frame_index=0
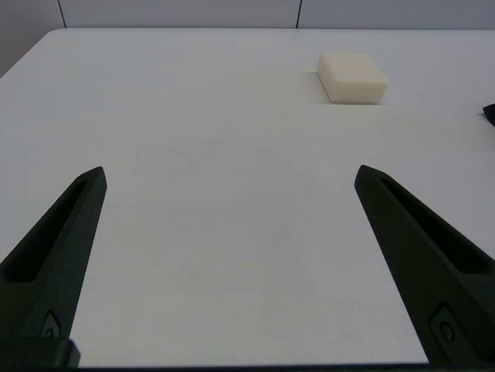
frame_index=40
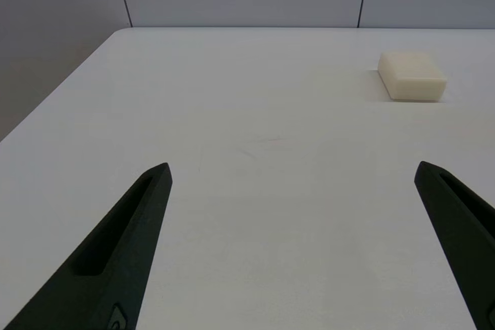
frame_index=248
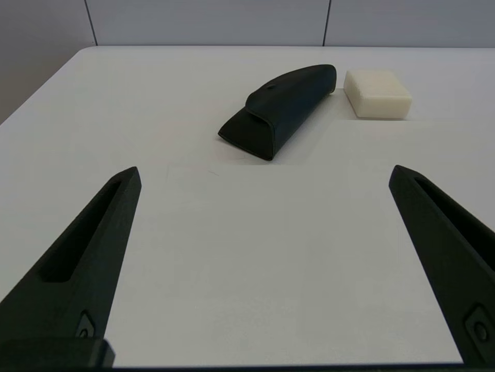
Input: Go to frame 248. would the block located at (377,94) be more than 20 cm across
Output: No
